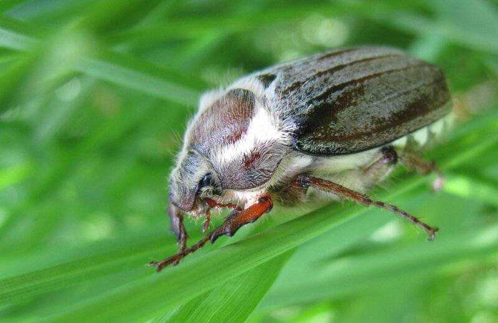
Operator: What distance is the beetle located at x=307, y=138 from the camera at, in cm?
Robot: It's roughly 5.5 centimeters from the lens.
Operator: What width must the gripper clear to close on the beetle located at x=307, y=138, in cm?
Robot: Around 1.2 centimeters, I'd say.
